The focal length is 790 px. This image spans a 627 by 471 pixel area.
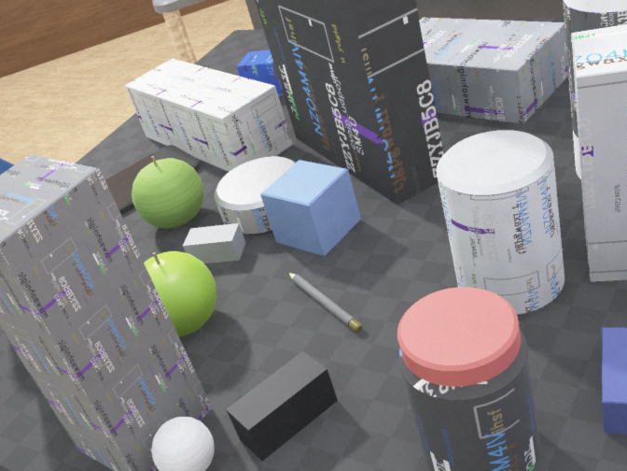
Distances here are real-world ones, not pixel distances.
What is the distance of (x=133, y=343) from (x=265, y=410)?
0.093 meters

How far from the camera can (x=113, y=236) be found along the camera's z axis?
45.8 centimetres

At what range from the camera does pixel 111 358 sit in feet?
1.554

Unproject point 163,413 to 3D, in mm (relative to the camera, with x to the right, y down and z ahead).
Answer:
(-99, 117, 518)

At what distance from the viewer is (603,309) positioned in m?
0.542

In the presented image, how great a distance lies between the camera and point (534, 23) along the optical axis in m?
0.790

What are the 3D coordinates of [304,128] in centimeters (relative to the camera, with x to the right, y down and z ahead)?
(-0.9, -10.9, 80.9)

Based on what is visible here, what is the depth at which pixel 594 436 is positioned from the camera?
464 millimetres

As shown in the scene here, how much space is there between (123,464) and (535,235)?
30.3 centimetres

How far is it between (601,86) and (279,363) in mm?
283

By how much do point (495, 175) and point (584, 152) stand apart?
57mm

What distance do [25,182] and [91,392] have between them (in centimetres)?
12.9

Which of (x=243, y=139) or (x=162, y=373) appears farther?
(x=243, y=139)

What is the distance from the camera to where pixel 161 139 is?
91.3cm

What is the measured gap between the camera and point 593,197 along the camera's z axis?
523 mm

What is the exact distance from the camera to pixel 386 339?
1.867 ft

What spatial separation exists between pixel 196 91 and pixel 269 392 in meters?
0.424

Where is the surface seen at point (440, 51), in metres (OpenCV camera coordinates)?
(0.126, -0.182, 0.794)

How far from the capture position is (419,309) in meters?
0.432
